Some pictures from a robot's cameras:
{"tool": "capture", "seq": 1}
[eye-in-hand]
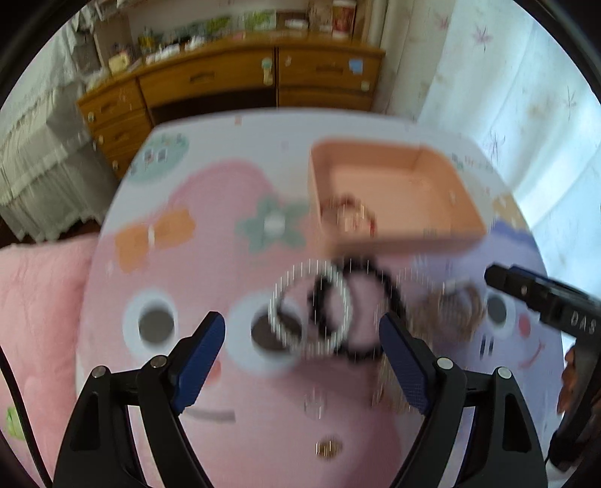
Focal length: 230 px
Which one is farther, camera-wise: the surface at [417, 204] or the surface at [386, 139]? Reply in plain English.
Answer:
The surface at [386, 139], I'd say.
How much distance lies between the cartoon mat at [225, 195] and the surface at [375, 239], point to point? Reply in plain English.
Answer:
Best guess: 0.167 meters.
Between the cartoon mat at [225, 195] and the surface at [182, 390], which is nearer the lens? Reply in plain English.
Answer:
It looks like the surface at [182, 390] is nearer.
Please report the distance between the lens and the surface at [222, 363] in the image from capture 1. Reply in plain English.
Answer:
I'd estimate 0.165 meters.
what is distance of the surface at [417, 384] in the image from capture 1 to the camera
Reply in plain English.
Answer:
The depth is 0.064 meters.
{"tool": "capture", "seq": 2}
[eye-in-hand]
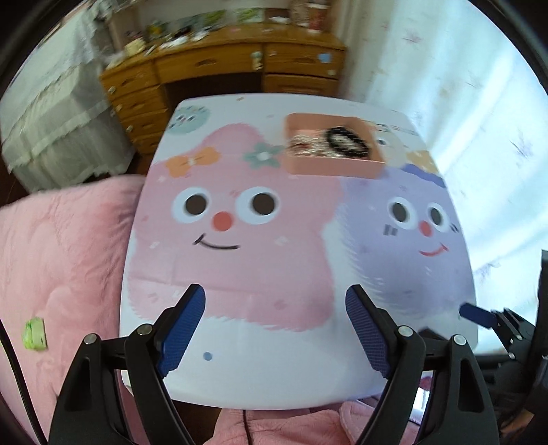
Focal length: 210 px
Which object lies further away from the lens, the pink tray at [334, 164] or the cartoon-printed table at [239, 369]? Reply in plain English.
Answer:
Farther: the pink tray
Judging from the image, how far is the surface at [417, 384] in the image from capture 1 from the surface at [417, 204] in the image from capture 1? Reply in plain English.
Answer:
About 0.233 meters apart.
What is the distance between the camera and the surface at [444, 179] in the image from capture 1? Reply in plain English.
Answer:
The depth is 0.232 meters.
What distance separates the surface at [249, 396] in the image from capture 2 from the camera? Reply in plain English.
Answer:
Maybe 0.219 meters.
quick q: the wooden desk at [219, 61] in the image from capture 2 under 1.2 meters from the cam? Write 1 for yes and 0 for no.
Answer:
1
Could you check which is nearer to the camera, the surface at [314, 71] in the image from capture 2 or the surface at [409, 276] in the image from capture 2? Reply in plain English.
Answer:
Closer: the surface at [409, 276] in the image from capture 2
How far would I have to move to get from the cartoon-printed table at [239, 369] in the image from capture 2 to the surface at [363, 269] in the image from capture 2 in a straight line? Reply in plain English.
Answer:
Roughly 0.226 meters in a straight line.
